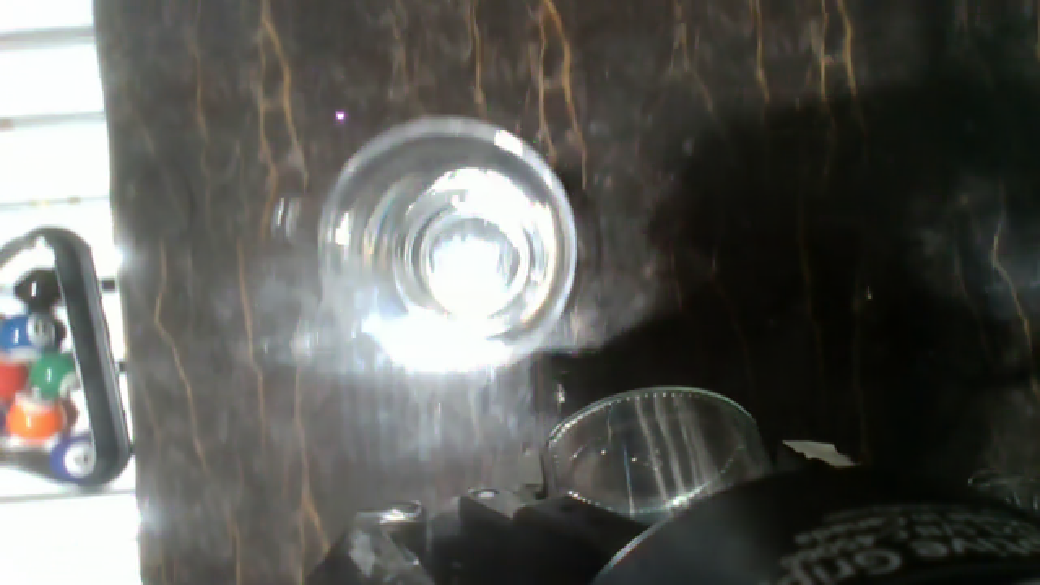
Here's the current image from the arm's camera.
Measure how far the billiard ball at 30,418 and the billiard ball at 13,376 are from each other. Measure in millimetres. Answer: 23 millimetres.
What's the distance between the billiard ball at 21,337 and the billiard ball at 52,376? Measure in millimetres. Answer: 25 millimetres.
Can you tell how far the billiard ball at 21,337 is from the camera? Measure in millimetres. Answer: 376 millimetres.
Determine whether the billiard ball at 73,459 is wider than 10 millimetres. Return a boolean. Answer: True
